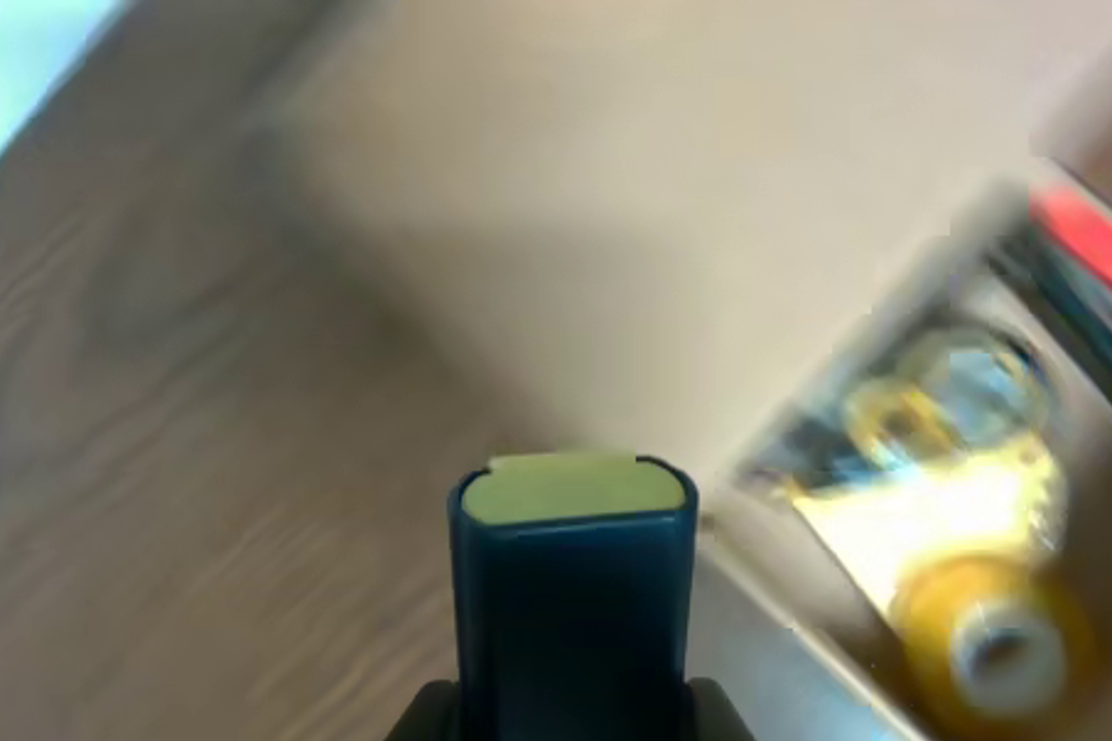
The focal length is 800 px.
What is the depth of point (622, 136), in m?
0.318
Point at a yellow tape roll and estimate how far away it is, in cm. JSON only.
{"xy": [990, 624], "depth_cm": 25.9}
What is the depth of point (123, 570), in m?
0.341
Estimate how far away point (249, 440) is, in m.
0.335
